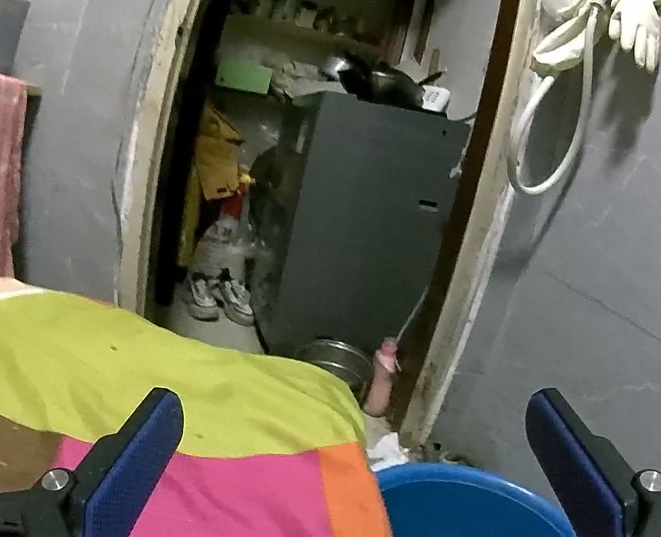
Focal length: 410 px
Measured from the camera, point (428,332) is 38.4 in away.
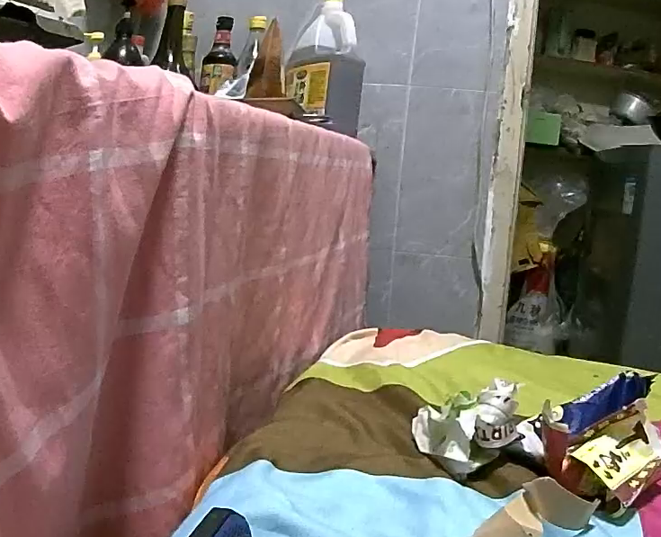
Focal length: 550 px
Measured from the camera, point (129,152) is 10.7 in away.
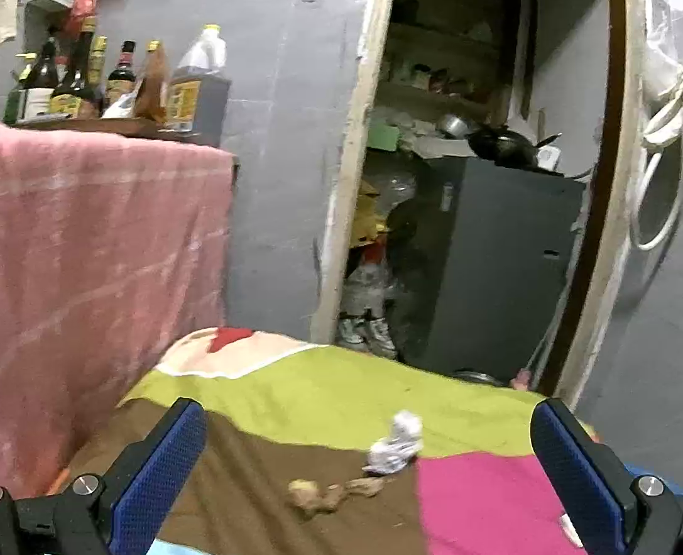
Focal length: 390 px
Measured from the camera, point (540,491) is 10.1 in away.
